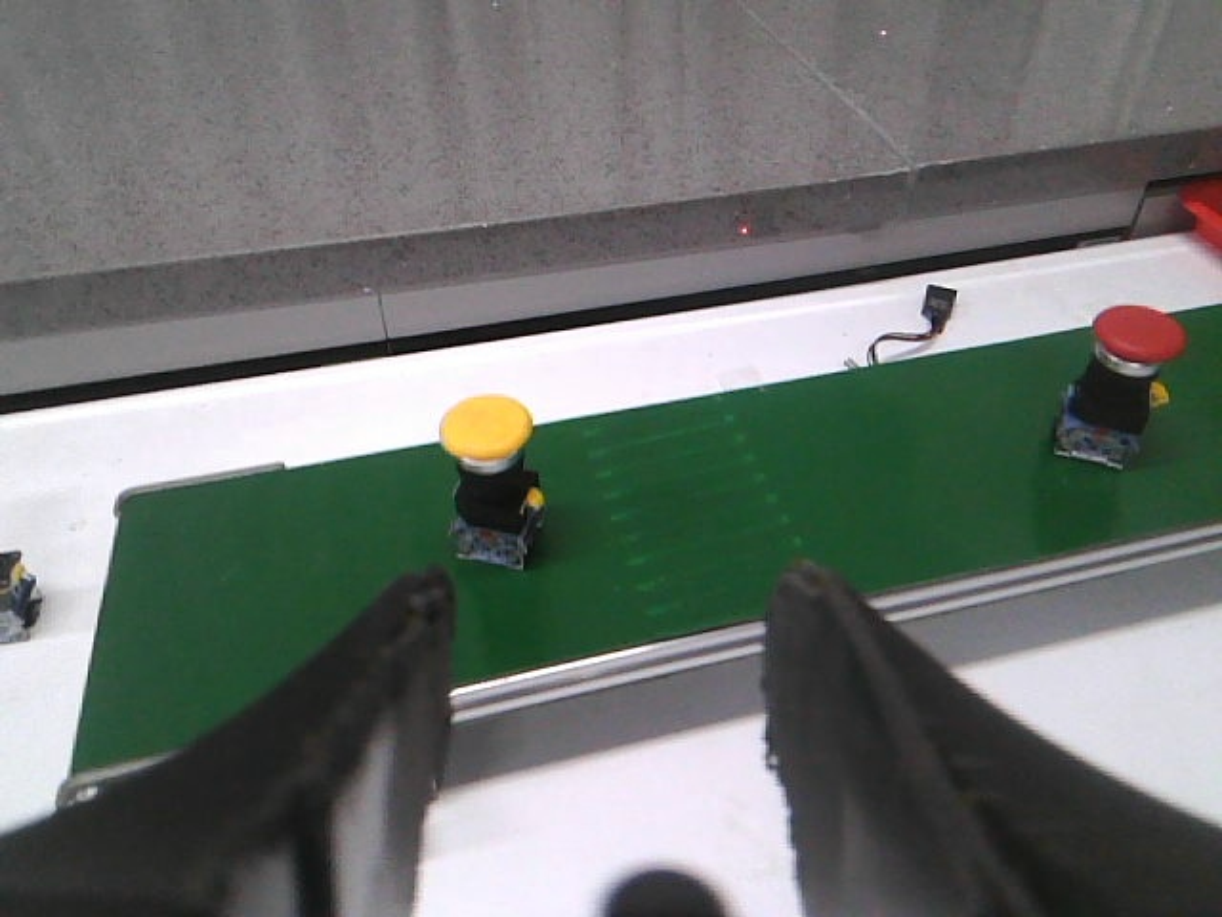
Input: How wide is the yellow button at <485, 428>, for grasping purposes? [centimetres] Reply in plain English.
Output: The yellow button at <485, 428>: about 3.7 centimeters.
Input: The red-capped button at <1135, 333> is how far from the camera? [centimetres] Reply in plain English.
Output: 43.4 centimeters, roughly.
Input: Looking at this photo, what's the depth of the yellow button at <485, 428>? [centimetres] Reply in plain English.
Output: About 39.0 centimeters from the camera.
